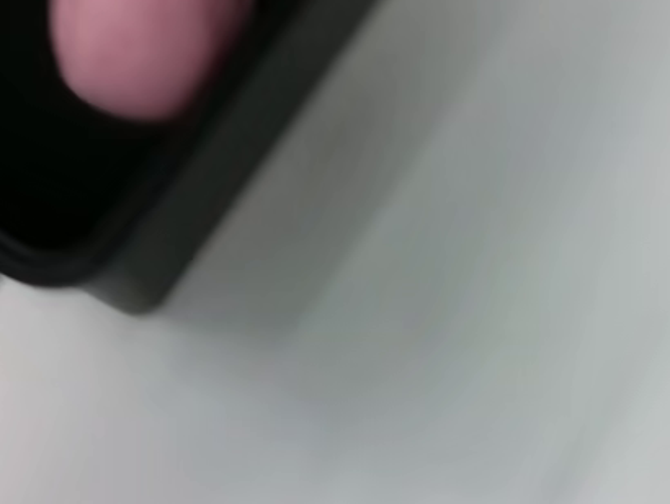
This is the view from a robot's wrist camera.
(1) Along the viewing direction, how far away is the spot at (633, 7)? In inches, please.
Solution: 12.9 inches
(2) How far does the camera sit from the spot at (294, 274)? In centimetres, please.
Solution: 31.2 centimetres
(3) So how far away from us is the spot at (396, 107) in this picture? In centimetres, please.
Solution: 31.9 centimetres
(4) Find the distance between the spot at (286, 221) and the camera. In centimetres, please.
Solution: 31.3 centimetres
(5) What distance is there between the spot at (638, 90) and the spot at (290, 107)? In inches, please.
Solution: 4.5 inches
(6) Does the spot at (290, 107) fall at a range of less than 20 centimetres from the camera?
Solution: no
